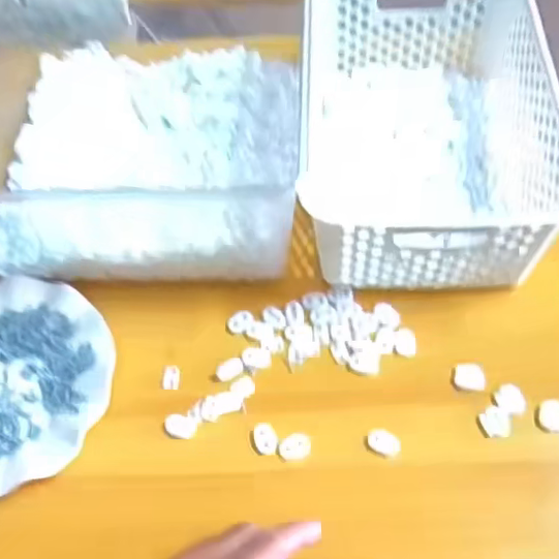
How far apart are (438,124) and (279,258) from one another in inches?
9.33

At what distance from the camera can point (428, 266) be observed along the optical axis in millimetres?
487

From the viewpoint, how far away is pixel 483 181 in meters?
0.569

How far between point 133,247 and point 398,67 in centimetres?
35.5

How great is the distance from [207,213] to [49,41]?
0.447m

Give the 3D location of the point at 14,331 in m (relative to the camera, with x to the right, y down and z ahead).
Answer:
(-0.220, 0.044, 0.518)

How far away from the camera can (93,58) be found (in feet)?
2.165

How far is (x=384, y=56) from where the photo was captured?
66.3 cm

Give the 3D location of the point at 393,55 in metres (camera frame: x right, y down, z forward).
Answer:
(0.120, -0.235, 0.662)

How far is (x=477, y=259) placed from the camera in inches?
18.86

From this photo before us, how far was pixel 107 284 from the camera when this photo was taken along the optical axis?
0.539 metres

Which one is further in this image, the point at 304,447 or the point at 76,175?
the point at 76,175

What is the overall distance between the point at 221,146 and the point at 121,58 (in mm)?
165

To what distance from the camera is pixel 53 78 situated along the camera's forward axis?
649mm

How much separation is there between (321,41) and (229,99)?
0.119 meters

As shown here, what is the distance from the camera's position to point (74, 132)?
0.627 m

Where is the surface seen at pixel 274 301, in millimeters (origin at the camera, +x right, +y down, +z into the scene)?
(-4, 19, 528)

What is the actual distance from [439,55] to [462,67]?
2.7 cm

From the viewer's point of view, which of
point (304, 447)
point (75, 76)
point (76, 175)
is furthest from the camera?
point (75, 76)

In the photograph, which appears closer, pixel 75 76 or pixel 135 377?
pixel 135 377

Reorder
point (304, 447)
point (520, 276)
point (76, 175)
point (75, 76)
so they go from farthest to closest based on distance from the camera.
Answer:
point (75, 76), point (76, 175), point (520, 276), point (304, 447)

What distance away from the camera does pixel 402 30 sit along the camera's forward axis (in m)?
0.642
